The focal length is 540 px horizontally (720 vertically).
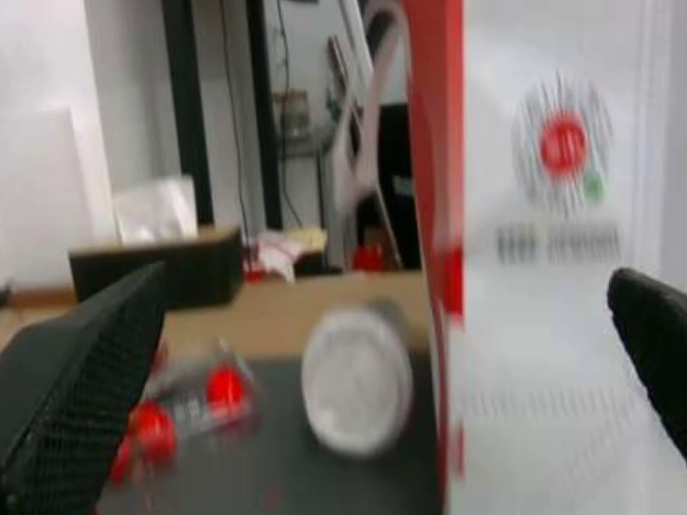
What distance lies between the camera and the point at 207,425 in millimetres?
478

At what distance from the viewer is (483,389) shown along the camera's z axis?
0.26 metres

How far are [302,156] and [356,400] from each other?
4.869ft

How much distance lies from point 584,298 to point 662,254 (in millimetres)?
37

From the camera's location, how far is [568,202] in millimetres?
245

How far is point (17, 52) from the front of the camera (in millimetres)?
809

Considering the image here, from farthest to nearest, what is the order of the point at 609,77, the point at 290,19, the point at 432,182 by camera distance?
1. the point at 290,19
2. the point at 432,182
3. the point at 609,77

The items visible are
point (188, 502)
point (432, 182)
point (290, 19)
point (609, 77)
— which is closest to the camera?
point (609, 77)

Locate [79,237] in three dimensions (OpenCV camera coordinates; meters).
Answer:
(-0.414, -0.023, 0.824)

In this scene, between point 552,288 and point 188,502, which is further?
point 188,502

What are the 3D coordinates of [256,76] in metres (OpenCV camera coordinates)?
(-0.223, -0.347, 1.355)

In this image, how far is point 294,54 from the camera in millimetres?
2482

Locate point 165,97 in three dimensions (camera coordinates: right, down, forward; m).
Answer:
(-0.346, -0.233, 1.023)

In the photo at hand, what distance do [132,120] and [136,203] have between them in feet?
0.61

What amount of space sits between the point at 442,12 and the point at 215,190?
2.930 ft

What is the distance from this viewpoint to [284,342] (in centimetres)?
63.2

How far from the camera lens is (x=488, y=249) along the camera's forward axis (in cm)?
25.2

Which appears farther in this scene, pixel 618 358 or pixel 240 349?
pixel 240 349

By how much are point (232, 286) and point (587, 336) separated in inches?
23.46

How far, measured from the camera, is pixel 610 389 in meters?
0.26

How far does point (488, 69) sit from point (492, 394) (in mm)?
118

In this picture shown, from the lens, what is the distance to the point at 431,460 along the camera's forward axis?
41.4cm

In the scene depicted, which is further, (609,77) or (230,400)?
(230,400)
